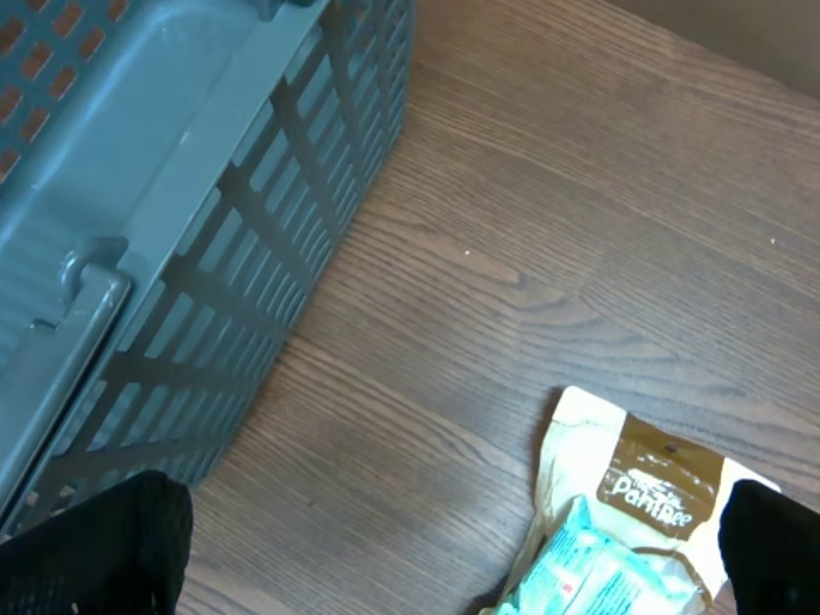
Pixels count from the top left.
Input: right of the claw: the snack bag at (636, 486)? Answer yes or no.
Output: yes
Input: What translation, sideways and vertical only, points the jaws at the blue-grey slatted basket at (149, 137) (m)? No need to be exact.
Output: left by 0.23 m / up by 0.00 m
Input: What is the projected distance from the fingertips to the snack bag at (636, 486) along the approach direction (m)? No need to be exact.
Output: 0.20 m
